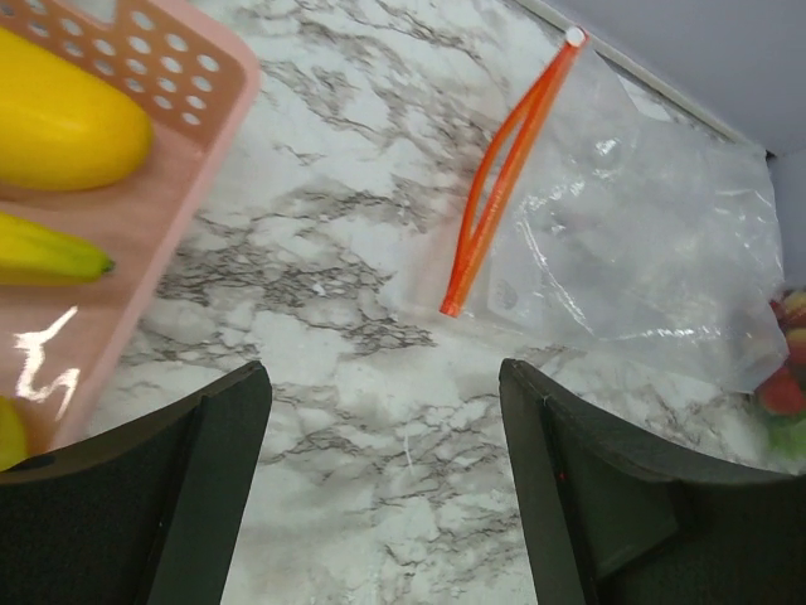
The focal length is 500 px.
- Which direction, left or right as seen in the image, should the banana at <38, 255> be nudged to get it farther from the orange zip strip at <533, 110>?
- Left
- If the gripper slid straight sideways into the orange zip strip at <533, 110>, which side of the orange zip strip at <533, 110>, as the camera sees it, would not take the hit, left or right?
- Right
